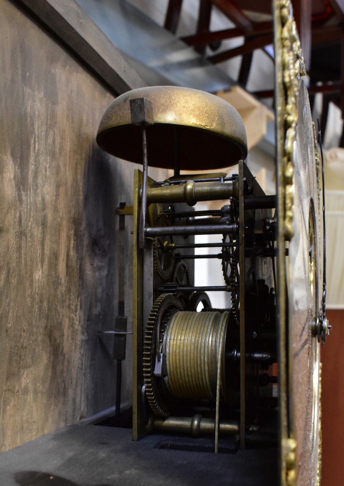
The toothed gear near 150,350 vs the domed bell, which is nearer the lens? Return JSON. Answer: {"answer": "toothed gear"}
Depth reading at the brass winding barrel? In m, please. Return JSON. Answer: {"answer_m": 0.454}
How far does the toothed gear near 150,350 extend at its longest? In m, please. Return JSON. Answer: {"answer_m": 0.071}
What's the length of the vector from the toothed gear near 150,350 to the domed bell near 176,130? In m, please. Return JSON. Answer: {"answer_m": 0.158}
